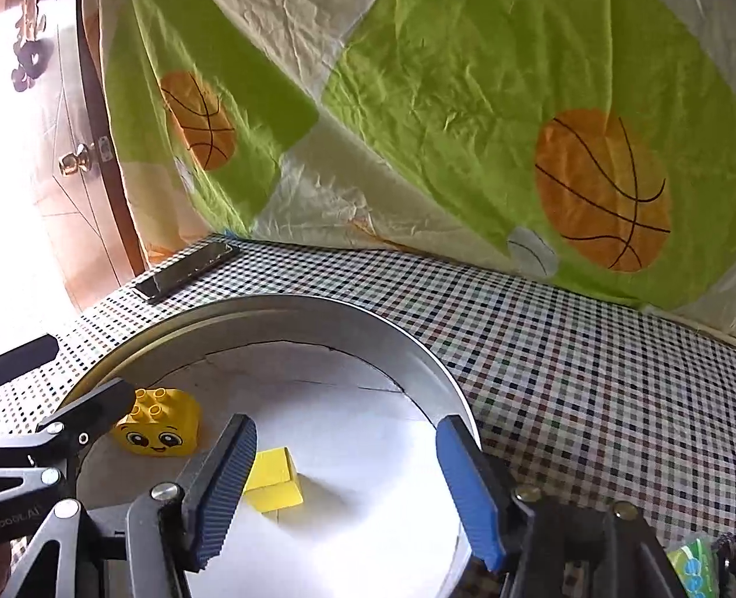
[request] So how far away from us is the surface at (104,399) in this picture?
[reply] 12.0 cm
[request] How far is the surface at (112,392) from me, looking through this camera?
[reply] 12.5 cm
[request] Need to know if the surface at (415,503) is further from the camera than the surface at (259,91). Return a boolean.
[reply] false
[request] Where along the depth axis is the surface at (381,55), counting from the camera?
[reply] 29.8 cm
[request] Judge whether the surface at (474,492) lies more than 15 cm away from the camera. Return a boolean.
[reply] false
